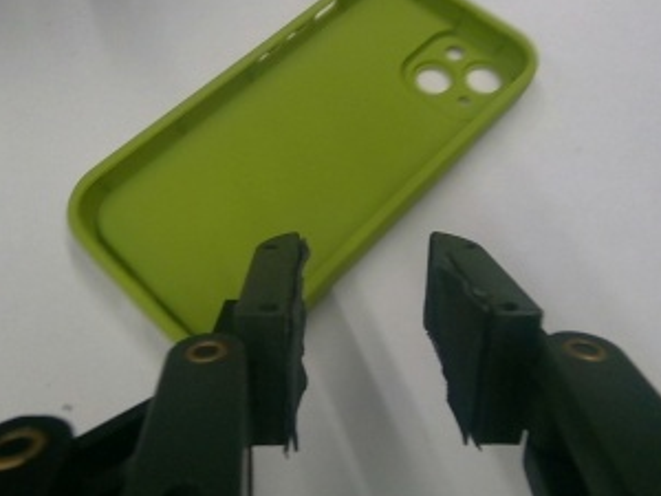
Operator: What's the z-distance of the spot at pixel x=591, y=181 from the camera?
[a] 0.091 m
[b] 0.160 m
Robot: [b]
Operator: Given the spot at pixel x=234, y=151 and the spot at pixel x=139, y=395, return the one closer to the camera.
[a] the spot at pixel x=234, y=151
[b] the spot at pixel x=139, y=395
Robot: [b]
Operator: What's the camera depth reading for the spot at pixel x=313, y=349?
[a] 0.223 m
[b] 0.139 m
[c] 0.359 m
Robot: [b]
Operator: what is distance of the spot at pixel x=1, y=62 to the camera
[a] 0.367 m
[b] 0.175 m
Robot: [b]
